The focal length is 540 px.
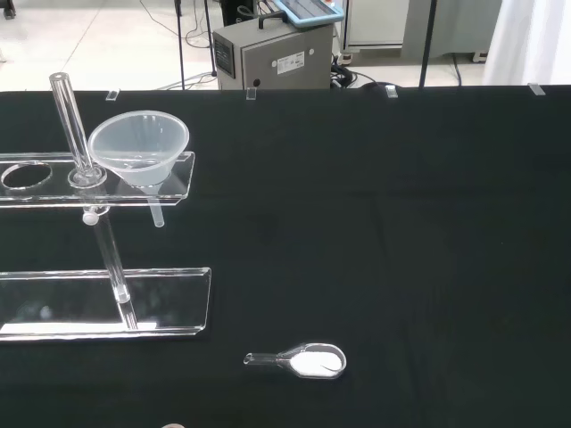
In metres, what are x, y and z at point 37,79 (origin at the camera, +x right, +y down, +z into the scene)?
(-1.108, -0.598, 2.429)

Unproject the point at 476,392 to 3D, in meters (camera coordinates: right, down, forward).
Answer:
(0.191, 0.181, 0.557)

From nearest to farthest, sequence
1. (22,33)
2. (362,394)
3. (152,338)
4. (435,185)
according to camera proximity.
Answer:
(362,394)
(152,338)
(435,185)
(22,33)

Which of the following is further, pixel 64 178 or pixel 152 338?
pixel 152 338

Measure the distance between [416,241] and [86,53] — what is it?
7.780ft

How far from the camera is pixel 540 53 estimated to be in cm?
155.6

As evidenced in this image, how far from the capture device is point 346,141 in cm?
91.8

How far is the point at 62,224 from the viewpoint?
752 mm

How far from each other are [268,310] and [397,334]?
0.15 metres

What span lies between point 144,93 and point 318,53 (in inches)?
36.74

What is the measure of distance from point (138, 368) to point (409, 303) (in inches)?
12.35

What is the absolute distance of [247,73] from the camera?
1.69m

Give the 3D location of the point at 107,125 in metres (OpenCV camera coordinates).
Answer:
(-0.169, -0.084, 0.514)

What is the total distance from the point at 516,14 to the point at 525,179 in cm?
100.5

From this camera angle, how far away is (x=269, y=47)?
1.69 m

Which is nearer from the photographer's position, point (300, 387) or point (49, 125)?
point (300, 387)

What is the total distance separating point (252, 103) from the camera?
1.01 metres

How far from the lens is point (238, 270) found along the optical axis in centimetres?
68.5

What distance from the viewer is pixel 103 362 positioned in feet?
1.91

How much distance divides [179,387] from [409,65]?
221.5 centimetres

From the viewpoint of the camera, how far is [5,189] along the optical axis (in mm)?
509

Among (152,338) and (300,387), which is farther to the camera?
(152,338)

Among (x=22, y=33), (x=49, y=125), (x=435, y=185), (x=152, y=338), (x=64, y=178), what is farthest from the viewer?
(x=22, y=33)
